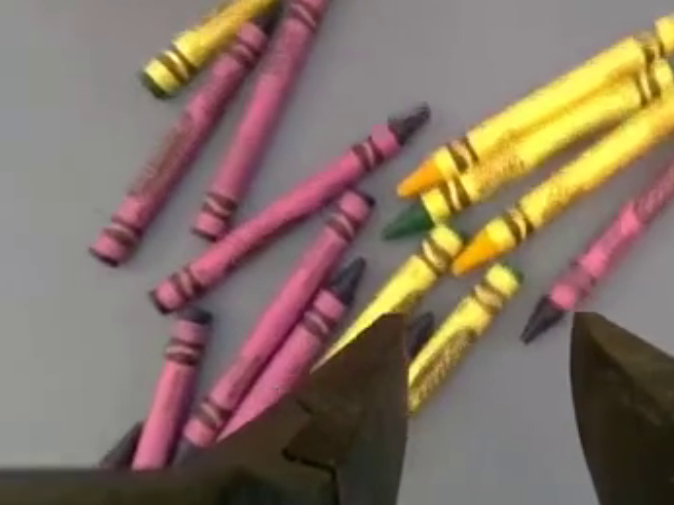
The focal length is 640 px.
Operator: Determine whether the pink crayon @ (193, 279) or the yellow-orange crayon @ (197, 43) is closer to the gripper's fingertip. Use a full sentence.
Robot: Between the pink crayon @ (193, 279) and the yellow-orange crayon @ (197, 43), the end effector is closest to the pink crayon.
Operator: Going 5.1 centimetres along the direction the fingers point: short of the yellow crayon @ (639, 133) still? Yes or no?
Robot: Yes
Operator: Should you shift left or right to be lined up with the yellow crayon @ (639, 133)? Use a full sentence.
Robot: Horizontally, the yellow crayon @ (639, 133) is offset from the gripper to the right.
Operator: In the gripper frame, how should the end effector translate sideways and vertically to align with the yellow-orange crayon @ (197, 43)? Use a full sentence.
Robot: The alignment correction needed for the yellow-orange crayon @ (197, 43) in the end effector's frame is 7.8 centimetres left and 4.4 centimetres up.
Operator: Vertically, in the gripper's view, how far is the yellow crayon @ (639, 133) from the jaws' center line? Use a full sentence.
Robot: In the eye-in-hand camera, the up/down gap between the gripper's aim and the yellow crayon @ (639, 133) is 2.2 centimetres up.
